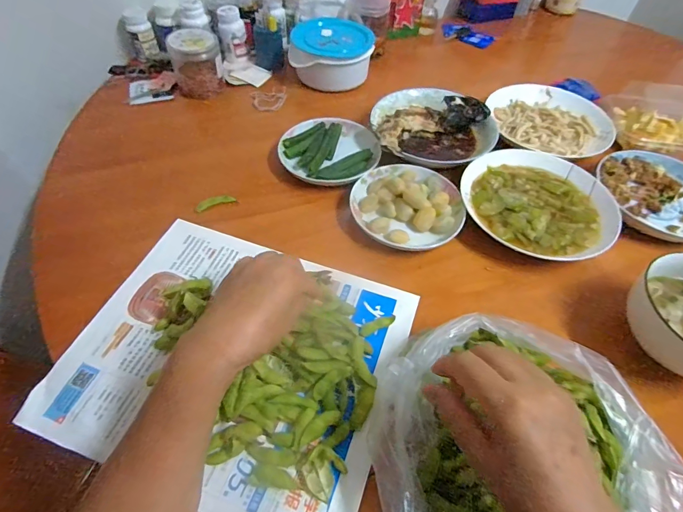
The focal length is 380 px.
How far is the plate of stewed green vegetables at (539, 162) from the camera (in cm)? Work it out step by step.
Edge pixels: (461, 174), (618, 236)
Physical span ≈ 23.7 cm
Apparent span = √((618 - 461)² + (236 - 174)²) = 169 px
Distance = focal length · physical span / apparent span = 380 · 23.7 / 169 = 53.3 cm
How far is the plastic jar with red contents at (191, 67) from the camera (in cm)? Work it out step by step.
Edge pixels: (195, 28), (195, 98)
Physical span ≈ 12.6 cm
Apparent span = 98 - 28 = 70 px
Distance = focal length · physical span / apparent span = 380 · 12.6 / 70 = 68.4 cm
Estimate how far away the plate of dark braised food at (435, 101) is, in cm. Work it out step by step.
Edge pixels: (371, 127), (497, 127)
Physical span ≈ 20.5 cm
Apparent span = 497 - 371 = 126 px
Distance = focal length · physical span / apparent span = 380 · 20.5 / 126 = 61.8 cm
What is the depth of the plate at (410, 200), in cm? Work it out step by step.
Edge pixels: (349, 207), (465, 207)
Physical span ≈ 16.0 cm
Apparent span = 465 - 349 = 116 px
Distance = focal length · physical span / apparent span = 380 · 16.0 / 116 = 52.4 cm
